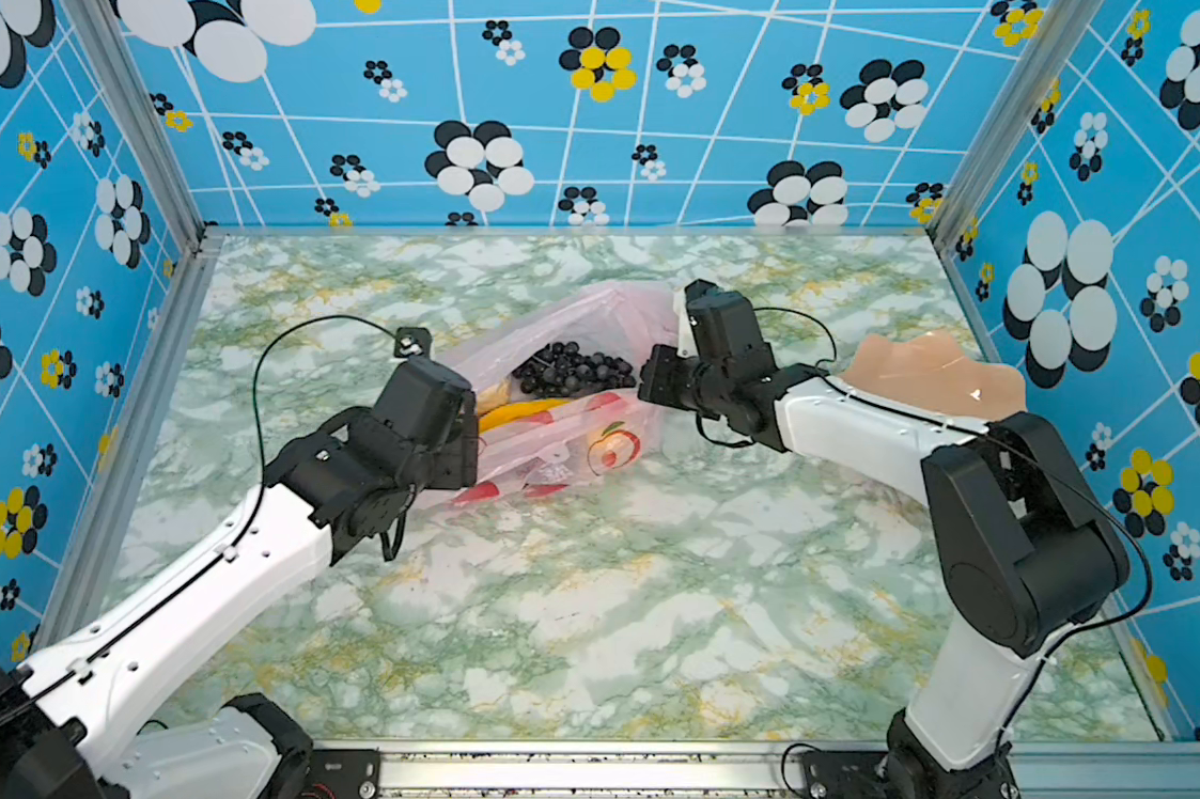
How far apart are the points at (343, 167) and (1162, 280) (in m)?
1.030
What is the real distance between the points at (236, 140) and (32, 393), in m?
0.444
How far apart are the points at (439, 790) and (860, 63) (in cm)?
99.3
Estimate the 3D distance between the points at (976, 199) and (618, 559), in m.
0.782
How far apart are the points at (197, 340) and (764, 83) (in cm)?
85.8
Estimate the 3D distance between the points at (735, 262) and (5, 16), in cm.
96.9
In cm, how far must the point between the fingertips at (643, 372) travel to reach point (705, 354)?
19.2
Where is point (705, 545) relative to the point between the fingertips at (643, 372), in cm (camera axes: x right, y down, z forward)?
6.2, 19.5, -6.1
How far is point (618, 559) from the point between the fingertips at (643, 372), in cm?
22.4
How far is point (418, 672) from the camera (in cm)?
82.5
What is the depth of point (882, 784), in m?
0.744
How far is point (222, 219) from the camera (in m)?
1.252
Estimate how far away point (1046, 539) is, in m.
0.501
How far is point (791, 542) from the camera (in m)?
0.912
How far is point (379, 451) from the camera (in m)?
0.598
